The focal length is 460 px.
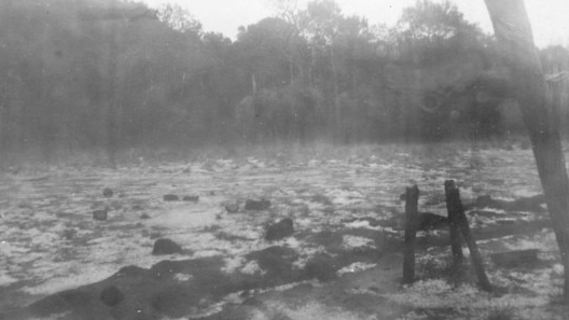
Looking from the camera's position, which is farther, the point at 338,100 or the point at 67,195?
the point at 338,100

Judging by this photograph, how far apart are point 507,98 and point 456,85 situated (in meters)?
2.45

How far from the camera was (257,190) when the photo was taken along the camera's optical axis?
9.78 m

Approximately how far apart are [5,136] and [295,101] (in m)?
11.0

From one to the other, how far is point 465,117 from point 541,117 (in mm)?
19250

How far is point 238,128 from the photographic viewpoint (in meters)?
19.6

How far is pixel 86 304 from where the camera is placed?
3.98 metres

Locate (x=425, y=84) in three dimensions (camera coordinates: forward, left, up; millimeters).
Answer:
(21228, -6463, 3473)

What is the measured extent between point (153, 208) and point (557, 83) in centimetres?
624

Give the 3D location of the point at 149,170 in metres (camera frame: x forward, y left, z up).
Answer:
(13.83, 4.07, -0.32)

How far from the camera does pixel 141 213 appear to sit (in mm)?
7473

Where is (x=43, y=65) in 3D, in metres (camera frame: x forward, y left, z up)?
(16.25, 8.59, 3.38)

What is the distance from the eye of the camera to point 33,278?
4632mm

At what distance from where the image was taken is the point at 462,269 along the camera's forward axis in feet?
15.1

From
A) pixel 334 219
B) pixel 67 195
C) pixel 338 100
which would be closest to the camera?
pixel 334 219

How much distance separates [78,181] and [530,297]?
10.5 meters

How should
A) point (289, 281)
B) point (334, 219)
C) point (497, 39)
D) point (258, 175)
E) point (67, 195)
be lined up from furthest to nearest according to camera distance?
point (258, 175)
point (67, 195)
point (334, 219)
point (289, 281)
point (497, 39)

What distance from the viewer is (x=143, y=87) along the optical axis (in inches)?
737

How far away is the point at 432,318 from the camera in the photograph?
12.0 ft

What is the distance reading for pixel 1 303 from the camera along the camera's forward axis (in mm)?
4075

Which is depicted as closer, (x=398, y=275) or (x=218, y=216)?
(x=398, y=275)

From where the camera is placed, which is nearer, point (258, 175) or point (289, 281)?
point (289, 281)

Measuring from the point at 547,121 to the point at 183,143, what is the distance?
1674 centimetres
